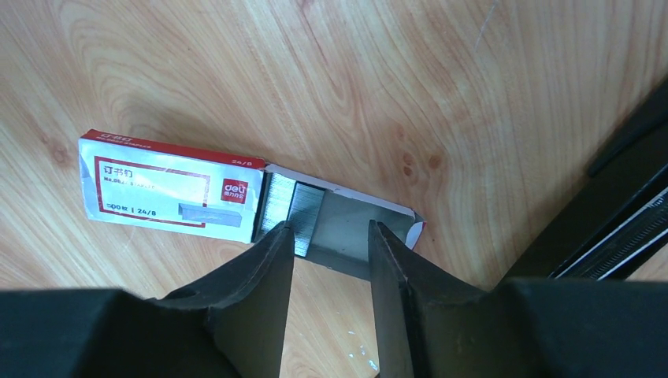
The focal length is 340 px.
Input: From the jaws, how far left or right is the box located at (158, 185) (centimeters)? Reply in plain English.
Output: About 6.3 centimeters left.
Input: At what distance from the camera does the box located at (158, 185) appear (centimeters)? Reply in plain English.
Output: Approximately 13.5 centimeters.
